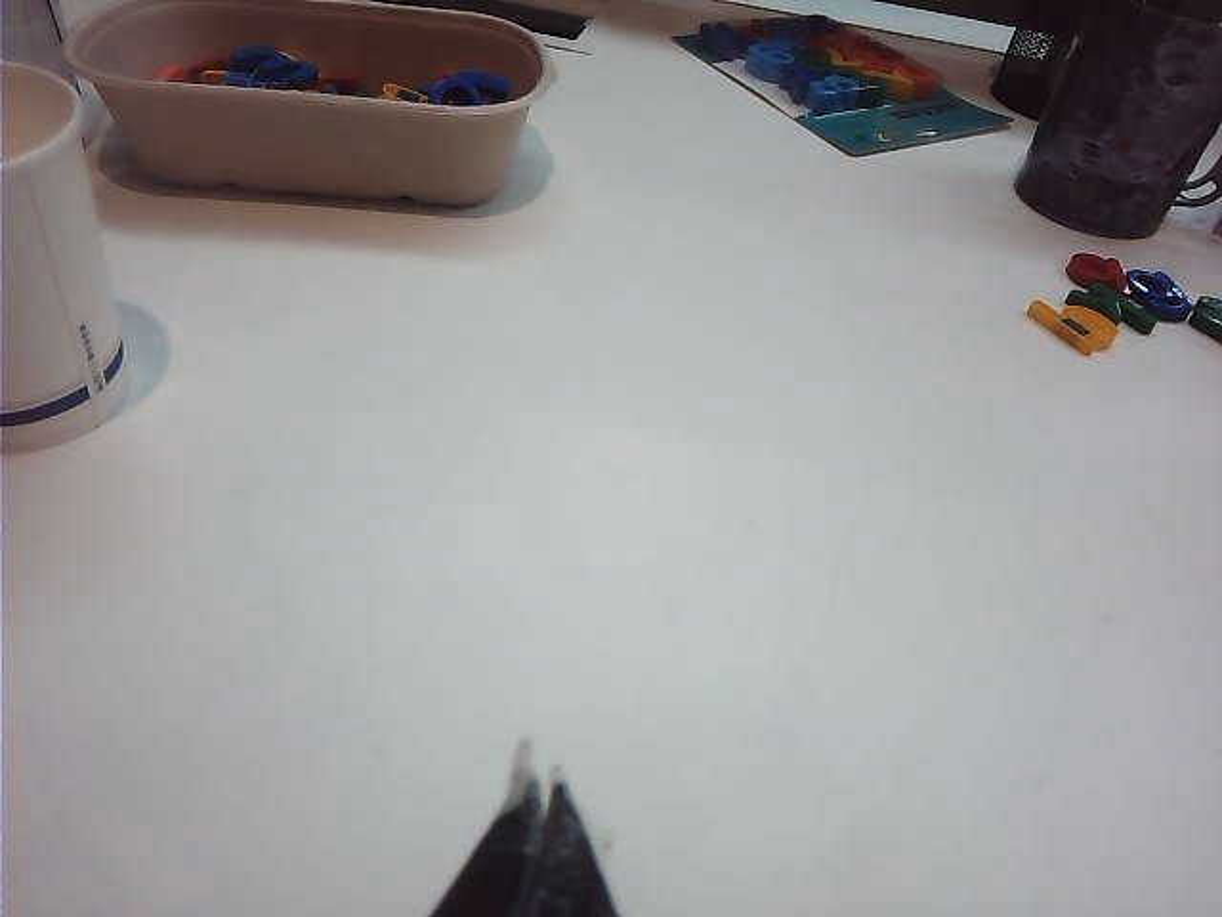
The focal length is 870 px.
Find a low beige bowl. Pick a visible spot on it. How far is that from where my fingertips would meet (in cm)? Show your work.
Where the fingertips would meet: pixel (540, 794), depth: about 9.6 cm
Low beige bowl: pixel (308, 115), depth: about 32.6 cm
Ahead = object depth - fingertip depth = 32.6 - 9.6 = 23.0 cm
Right of the fingertips: about -10.8 cm
Down from the fingertips: about -16.4 cm
Distance = sqrt(ahead^2 + right^2 + down^2) = sqrt(23.0^2 + (-10.8)^2 + (-16.4)^2) = 30.2 cm
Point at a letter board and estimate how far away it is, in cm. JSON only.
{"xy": [850, 65], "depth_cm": 51.9}
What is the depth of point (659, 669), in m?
0.21
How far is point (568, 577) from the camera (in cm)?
23.3
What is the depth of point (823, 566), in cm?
24.6
